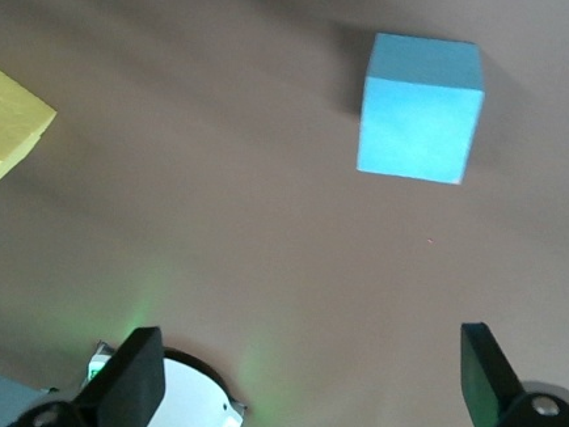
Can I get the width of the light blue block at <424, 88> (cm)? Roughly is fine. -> Approx. 6 centimeters.
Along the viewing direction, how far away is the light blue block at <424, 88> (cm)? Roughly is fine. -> Approx. 25 centimeters.
